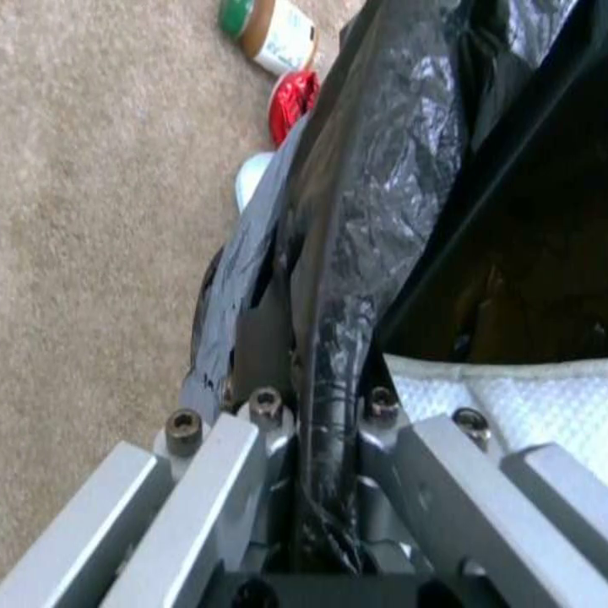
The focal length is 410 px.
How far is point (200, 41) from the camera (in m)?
0.41
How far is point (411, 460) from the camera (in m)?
0.08
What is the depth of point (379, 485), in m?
0.09
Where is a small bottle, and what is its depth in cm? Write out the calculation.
Position in the image: (274, 35)
Edges: (232, 37), (317, 37)
Size in the image = 317 - 232 = 85 px
Physical size: about 8.6 cm
Distance = focal length * physical size / size in the image = 410 * 8.6 / 85 = 41.5 cm
